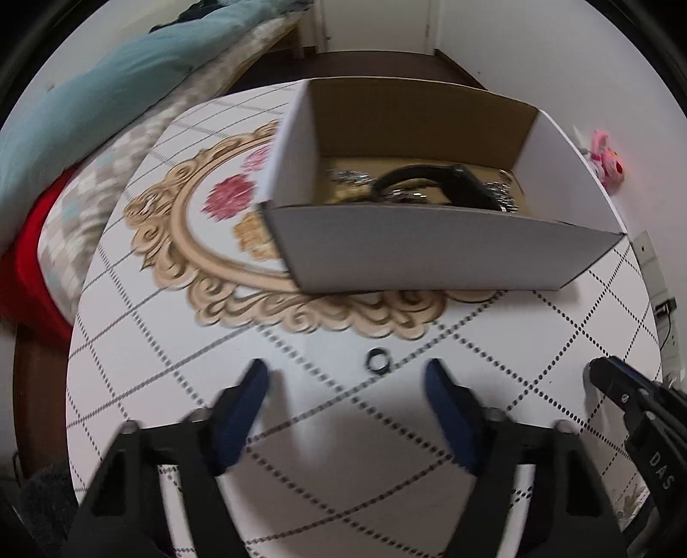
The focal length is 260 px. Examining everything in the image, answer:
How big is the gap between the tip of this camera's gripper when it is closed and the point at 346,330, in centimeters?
1.6

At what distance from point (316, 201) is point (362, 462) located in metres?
0.16

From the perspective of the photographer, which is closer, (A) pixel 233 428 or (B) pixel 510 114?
(A) pixel 233 428

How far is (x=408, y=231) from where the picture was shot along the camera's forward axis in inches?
3.69

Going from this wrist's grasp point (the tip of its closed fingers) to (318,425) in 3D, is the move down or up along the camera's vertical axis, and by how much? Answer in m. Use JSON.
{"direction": "down", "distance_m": 0.032}

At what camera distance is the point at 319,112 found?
153mm

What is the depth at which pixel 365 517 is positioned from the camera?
97mm

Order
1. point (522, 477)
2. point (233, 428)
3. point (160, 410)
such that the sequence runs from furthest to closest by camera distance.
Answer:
1. point (160, 410)
2. point (522, 477)
3. point (233, 428)

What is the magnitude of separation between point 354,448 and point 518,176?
23.7 cm

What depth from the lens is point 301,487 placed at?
10.6 cm

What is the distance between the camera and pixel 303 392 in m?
0.13

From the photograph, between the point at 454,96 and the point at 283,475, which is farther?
the point at 454,96

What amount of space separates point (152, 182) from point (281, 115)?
15.6 centimetres

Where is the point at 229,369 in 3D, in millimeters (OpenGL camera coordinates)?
(-64, -43, -131)

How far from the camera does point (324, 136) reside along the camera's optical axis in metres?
0.17

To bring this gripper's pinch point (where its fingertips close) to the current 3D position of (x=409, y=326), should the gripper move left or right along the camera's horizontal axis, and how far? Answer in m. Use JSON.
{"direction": "right", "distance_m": 0.034}

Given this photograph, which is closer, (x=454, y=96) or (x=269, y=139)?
(x=454, y=96)

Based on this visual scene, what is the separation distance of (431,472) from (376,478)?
2.8cm

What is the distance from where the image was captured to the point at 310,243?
0.10m

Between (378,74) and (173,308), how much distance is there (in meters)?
1.69

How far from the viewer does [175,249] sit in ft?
0.54

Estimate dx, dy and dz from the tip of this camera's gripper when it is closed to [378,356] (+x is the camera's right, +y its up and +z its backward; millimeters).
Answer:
(17, 1, -1)

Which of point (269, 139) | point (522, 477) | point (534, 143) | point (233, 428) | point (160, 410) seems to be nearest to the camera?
point (233, 428)

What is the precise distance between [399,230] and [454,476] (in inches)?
4.90

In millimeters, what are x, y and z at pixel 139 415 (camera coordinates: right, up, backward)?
(-134, -81, -118)

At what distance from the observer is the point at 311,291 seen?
146 mm

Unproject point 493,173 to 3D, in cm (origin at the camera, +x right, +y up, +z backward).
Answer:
(12.6, 10.0, -18.2)
